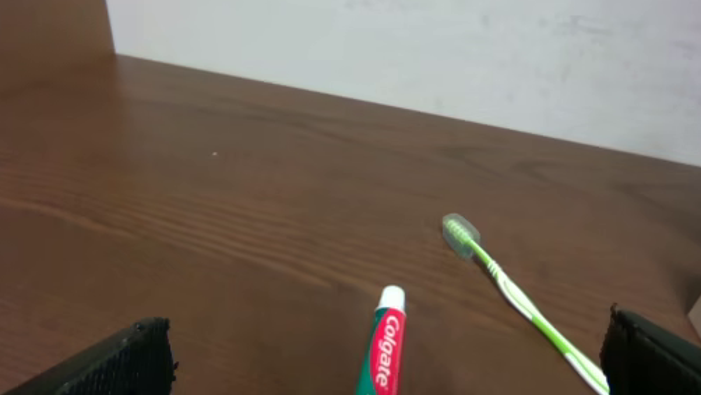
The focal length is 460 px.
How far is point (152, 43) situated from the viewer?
68.0cm

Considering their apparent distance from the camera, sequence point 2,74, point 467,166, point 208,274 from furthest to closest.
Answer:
point 2,74, point 467,166, point 208,274

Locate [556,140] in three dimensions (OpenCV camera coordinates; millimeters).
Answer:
(271, -75, 575)

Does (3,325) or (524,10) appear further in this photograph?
(524,10)

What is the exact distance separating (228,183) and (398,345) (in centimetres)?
24.0

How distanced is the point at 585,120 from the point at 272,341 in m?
0.48

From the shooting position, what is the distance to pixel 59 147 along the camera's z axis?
0.47 meters

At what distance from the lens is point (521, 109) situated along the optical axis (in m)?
0.57

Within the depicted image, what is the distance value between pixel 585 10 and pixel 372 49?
26.0cm

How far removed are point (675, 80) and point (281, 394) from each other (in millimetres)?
546

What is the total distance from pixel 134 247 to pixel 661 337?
1.169ft

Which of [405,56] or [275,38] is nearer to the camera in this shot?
[405,56]

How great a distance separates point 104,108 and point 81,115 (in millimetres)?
26

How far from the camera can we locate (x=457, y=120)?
23.66 inches

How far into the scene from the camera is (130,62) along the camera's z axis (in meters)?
0.69

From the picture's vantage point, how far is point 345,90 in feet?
2.07

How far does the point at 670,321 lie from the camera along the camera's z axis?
0.33 m

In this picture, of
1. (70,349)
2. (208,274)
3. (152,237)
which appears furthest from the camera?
(152,237)

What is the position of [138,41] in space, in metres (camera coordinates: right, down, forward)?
(-0.314, -0.234, 0.684)

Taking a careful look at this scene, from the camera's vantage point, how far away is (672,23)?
1.550 ft

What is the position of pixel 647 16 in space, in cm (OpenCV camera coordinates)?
(33.3, -20.3, 47.6)

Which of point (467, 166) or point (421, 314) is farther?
point (467, 166)

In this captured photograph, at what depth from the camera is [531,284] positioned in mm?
351
